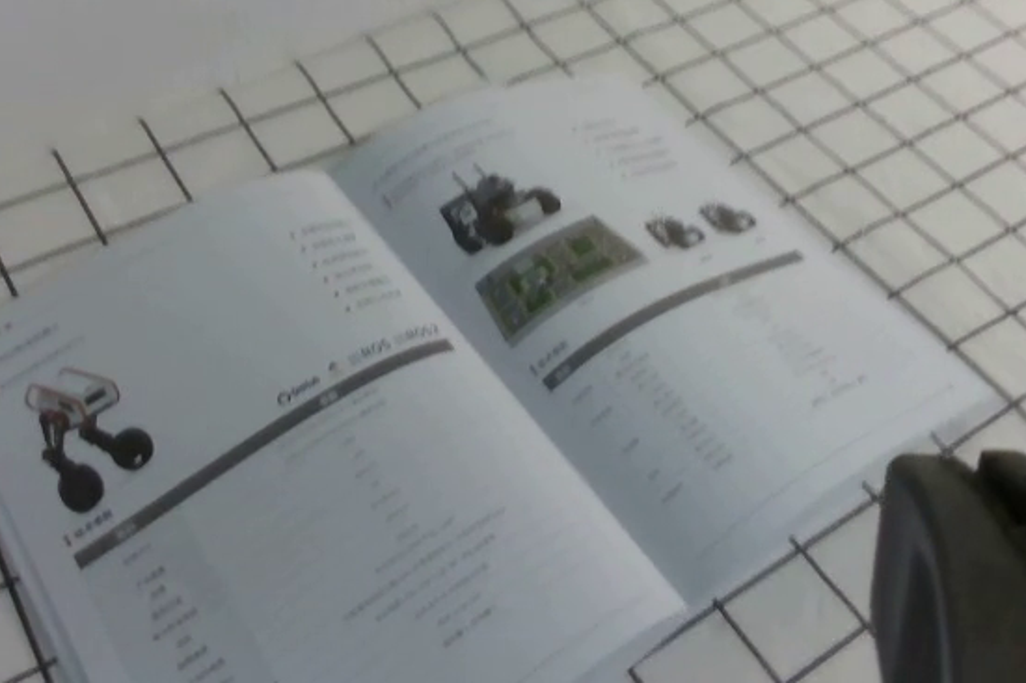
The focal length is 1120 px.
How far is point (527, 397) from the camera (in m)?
0.518
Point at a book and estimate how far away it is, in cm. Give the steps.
Position in the image: (457, 402)
Endpoints: (33, 606), (834, 252)
Span in pixels = sqrt((834 - 33)^2 + (606 - 252)^2) = 876 px
Actual span: about 42.3 cm
Distance from the camera = focal length * actual span / span in pixels = 1120 * 42.3 / 876 = 54.1 cm
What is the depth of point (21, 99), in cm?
58.1
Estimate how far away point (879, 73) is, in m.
0.735
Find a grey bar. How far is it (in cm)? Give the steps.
Position in the image: (412, 356)
Endpoints: (74, 555), (438, 340)
Span in pixels = sqrt((438 - 74)^2 + (555 - 340)^2) = 423 px
Actual span: about 17.5 cm
Distance from the camera = focal length * actual span / span in pixels = 1120 * 17.5 / 423 = 46.3 cm
